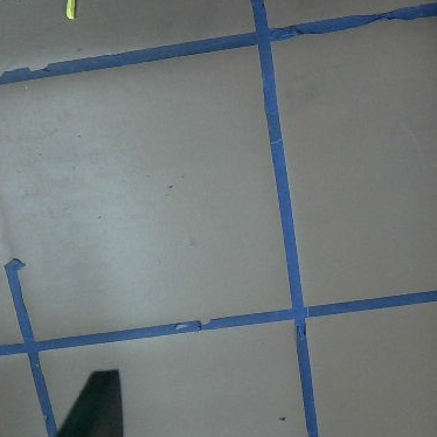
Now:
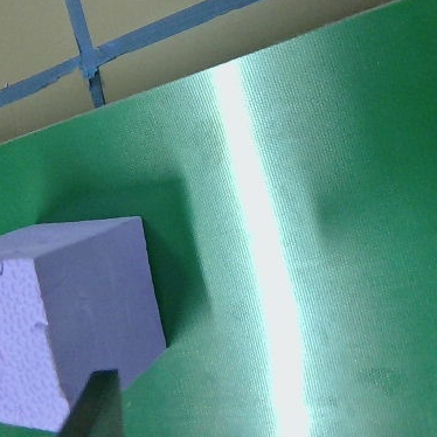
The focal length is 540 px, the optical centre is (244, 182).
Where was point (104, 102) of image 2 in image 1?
out of view
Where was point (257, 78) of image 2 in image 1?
out of view
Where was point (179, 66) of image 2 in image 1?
out of view
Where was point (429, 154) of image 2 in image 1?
out of view
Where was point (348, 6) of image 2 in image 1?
out of view
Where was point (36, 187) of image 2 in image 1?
out of view
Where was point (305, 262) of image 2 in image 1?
out of view
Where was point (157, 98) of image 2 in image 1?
out of view
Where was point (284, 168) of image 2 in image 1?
out of view
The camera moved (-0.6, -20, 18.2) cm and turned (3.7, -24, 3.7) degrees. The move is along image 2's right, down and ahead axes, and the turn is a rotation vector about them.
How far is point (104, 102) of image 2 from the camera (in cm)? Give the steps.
In image 1: out of view, so can't triangulate
Depth ≈ 30.4 cm
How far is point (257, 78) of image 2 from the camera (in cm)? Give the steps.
In image 1: out of view, so can't triangulate
Depth ≈ 19.4 cm
